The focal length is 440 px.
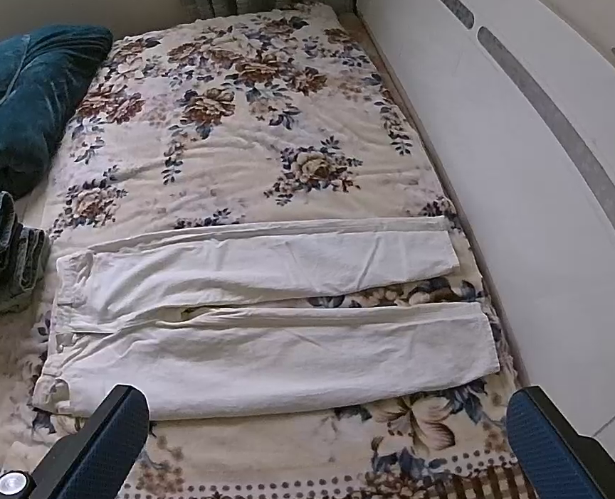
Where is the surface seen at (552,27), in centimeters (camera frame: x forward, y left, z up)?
(54.9, -38.1, 35.6)

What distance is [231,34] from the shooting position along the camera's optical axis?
138.6cm

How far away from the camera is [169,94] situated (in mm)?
1216

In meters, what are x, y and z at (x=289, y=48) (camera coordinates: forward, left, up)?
(1.293, 0.062, 0.640)

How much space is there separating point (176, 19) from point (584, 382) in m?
1.933

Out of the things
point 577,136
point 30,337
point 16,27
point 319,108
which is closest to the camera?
point 577,136

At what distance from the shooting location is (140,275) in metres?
0.839

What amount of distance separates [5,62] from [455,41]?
1342 millimetres

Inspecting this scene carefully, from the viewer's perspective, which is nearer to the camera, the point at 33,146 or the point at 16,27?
the point at 33,146

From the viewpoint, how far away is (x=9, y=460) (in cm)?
62.7

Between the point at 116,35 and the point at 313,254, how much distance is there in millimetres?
1555

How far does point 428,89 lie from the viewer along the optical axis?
1.015 m

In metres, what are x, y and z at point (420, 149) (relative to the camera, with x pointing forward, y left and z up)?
(0.997, -0.266, 0.238)

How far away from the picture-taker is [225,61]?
1281 millimetres

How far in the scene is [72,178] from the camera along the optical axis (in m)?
1.066

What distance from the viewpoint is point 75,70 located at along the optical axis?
125.5 centimetres

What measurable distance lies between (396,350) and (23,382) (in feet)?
2.423

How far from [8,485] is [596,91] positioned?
679 mm

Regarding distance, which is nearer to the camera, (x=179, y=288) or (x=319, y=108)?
(x=179, y=288)

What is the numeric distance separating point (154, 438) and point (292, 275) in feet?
1.276

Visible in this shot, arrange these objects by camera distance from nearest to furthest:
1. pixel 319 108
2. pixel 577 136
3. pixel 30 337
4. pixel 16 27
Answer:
pixel 577 136, pixel 30 337, pixel 319 108, pixel 16 27

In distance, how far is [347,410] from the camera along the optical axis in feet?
2.169
